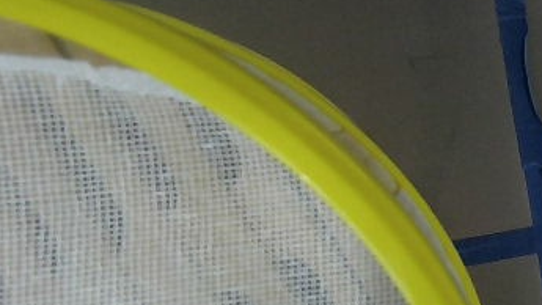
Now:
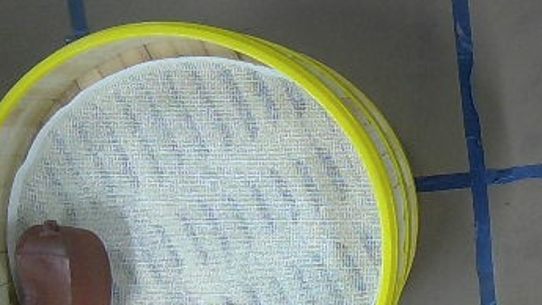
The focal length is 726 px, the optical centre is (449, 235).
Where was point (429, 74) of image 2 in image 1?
[448, 54]
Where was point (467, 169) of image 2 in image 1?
[528, 220]
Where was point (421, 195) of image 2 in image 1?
hidden
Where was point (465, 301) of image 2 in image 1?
out of view
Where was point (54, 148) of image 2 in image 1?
out of view
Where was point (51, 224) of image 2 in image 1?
out of view
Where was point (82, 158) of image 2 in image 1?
out of view
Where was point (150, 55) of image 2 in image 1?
out of view
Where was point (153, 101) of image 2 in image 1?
out of view
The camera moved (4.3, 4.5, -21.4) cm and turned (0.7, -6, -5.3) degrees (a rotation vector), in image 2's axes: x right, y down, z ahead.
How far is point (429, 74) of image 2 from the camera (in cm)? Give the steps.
Same point in image 1: (448, 54)
Lens distortion: small
With the camera's turn undone = (448, 54) rotated by (-0.7, 6, 5.3) degrees = (541, 66)
Disparity in x = 541 - 429 = 112 px
Pixels from centre = 541 - 449 = 92 px
Depth = (focal length * move right - pixels from centre * move ahead) / disparity = (726 * 4.3 - 92 * (-21.4)) / 112 = (3121.8 - (-1968.8)) / 112 = 5090.6 / 112 = 45.5 cm
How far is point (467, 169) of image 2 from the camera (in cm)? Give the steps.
Same point in image 1: (528, 220)
Lens distortion: small
With the camera's turn undone = (528, 220) rotated by (-0.7, 6, 5.3) degrees = (607, 240)
Disparity in x = 607 - 467 = 140 px
Pixels from centre = 607 - 449 = 158 px
Depth = (focal length * move right - pixels from centre * move ahead) / disparity = (726 * 4.3 - 158 * (-21.4)) / 140 = (3121.8 - (-3381.2)) / 140 = 6503 / 140 = 46.5 cm
